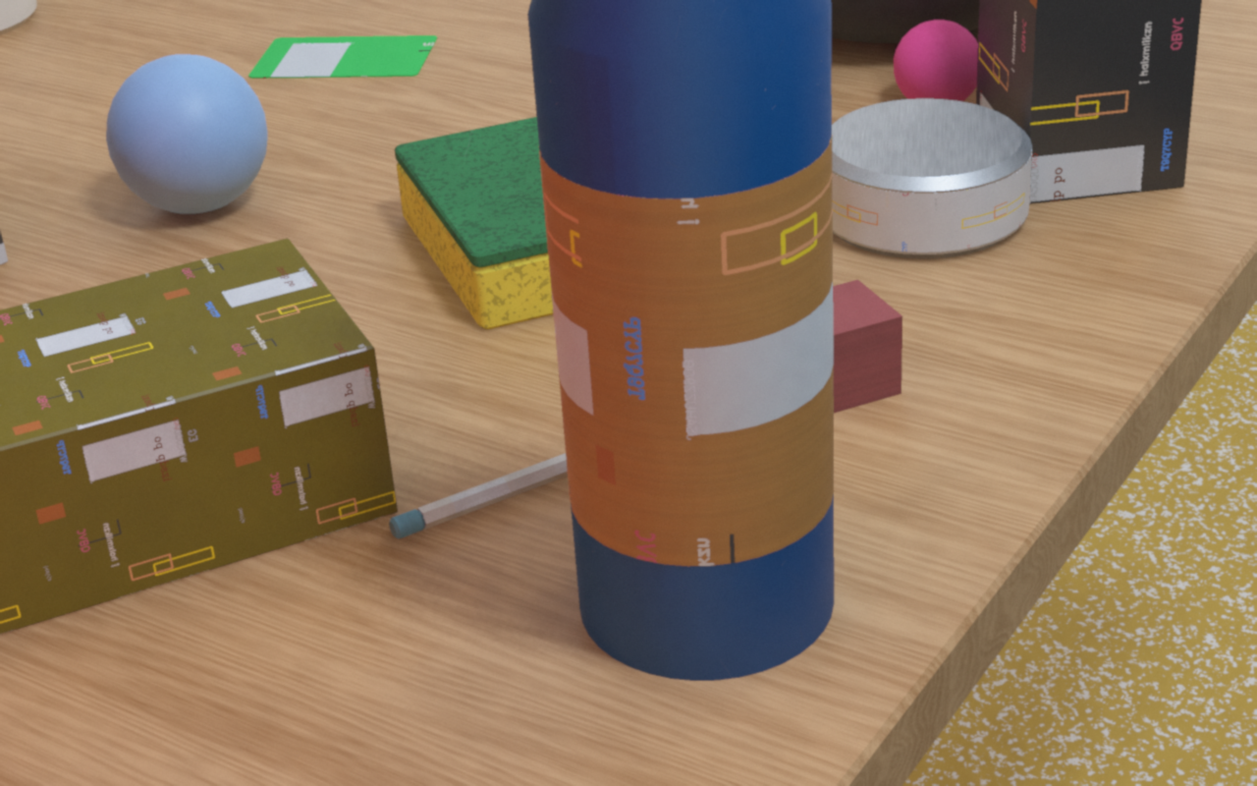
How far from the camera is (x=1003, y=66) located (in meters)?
0.82

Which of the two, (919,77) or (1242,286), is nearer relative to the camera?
(1242,286)

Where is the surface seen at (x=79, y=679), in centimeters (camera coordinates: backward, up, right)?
(-57.5, -8.3, -16.0)

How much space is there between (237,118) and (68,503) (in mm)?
271

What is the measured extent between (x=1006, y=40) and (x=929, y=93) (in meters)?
0.07

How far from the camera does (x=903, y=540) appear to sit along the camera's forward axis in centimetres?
61.1

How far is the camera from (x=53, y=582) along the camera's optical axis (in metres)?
0.59

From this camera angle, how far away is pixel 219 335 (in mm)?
619

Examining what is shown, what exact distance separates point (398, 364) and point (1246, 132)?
0.39 m

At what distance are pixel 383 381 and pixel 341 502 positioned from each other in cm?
9.4

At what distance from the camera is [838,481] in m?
0.64

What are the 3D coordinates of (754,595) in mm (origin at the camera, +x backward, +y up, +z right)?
(-546, -56, 35)

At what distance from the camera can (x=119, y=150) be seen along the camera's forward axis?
2.668 feet

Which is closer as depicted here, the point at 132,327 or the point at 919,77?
the point at 132,327

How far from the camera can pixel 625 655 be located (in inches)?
22.22

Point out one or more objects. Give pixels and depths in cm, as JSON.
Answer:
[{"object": "can", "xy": [928, 178], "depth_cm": 75.3}, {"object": "card", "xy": [344, 57], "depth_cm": 99.3}]

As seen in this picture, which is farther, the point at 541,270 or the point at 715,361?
the point at 541,270

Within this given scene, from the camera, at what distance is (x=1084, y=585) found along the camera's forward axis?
5.258 ft
